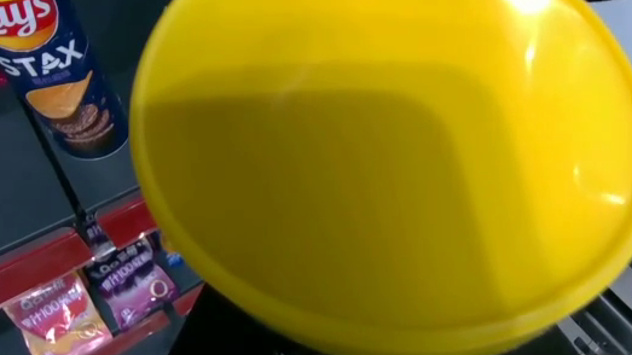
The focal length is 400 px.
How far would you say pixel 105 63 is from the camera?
42.8cm

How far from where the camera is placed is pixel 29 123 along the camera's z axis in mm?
388

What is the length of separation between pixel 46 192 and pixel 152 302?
40.1 centimetres

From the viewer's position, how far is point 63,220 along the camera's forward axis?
1.135 feet

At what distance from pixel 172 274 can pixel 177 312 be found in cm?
7.2

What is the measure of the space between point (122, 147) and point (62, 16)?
0.146m

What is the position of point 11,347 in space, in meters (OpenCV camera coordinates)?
(-0.496, 0.277, 0.646)

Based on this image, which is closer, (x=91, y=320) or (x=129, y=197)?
(x=129, y=197)

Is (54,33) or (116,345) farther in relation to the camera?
(116,345)

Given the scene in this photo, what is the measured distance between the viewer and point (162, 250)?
29.12 inches

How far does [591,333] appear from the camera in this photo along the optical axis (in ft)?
1.583

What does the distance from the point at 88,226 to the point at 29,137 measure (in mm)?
109

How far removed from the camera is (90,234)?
1.175 ft

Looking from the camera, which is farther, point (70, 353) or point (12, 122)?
point (70, 353)

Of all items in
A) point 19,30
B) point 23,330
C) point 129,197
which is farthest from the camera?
point 23,330

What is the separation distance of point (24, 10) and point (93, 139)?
0.424 feet

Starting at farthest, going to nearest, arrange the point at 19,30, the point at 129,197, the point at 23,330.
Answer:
the point at 23,330 > the point at 129,197 > the point at 19,30

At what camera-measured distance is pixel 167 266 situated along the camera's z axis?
0.728m

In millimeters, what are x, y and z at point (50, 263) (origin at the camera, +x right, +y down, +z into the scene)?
(-231, 75, 347)

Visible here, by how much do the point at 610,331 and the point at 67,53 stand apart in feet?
2.098

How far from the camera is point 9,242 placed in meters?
0.332

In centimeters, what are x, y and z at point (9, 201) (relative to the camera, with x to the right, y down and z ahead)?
(-26.7, 2.1, 34.9)

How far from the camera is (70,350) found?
0.656 m
